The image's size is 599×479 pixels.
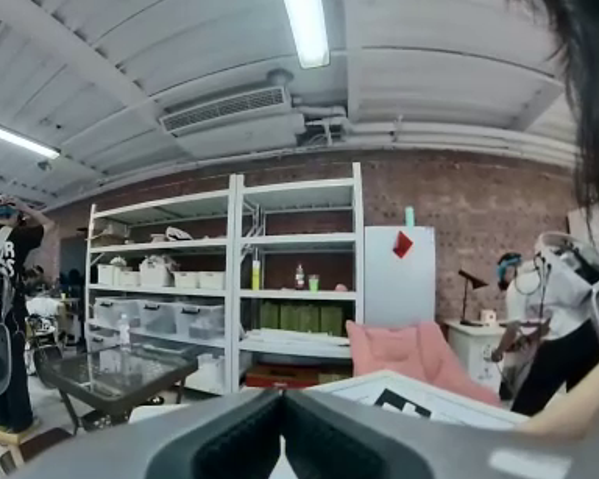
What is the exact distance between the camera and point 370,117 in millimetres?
2491

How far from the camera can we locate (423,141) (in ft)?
7.088

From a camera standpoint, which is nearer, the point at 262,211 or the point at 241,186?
the point at 241,186

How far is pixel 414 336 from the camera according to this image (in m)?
1.365

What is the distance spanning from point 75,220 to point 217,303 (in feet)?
11.576

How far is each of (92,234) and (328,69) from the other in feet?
10.044

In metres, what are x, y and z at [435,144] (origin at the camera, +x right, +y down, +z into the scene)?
(1.344, -0.961, 2.161)

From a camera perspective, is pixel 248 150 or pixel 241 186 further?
pixel 248 150

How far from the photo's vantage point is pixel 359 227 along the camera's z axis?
1699mm

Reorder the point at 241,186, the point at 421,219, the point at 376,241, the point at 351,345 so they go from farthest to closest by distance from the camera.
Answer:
the point at 421,219
the point at 241,186
the point at 376,241
the point at 351,345

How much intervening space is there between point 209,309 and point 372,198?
186.8 centimetres

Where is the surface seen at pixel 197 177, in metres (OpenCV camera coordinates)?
(-1.283, -0.826, 2.834)

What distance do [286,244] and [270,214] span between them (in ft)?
2.255

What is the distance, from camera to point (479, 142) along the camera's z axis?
2.060 meters

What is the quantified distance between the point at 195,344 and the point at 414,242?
2.004 m

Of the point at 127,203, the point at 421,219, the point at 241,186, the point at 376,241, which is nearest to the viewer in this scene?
the point at 376,241

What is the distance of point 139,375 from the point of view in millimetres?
782

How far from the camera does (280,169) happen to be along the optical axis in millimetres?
2633

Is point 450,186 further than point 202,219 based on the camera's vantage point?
No

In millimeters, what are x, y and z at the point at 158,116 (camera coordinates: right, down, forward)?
(-1430, -1342, 2122)

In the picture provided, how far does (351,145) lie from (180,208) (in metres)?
1.863

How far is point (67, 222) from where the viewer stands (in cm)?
317.2

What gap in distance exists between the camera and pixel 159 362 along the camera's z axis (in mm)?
964
